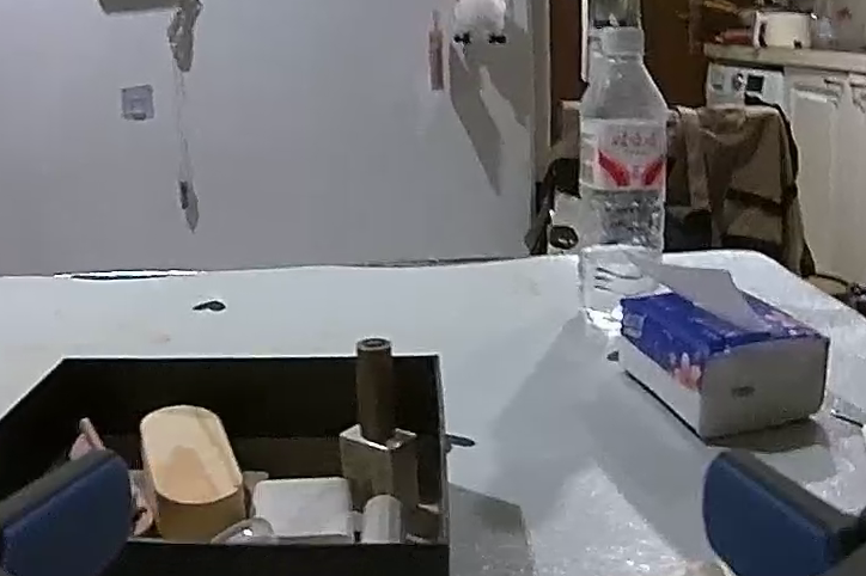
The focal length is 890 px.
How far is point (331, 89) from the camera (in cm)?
144.9
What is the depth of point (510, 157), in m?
1.490
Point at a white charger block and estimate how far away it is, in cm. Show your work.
Position in the image: (302, 506)
Endpoints: (252, 509), (351, 509)
Apparent size = 351 - 252 = 99 px
Actual size: about 4.2 cm
Distance = focal length * actual size / apparent size = 890 * 4.2 / 99 = 37.8 cm
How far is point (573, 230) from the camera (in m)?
1.434
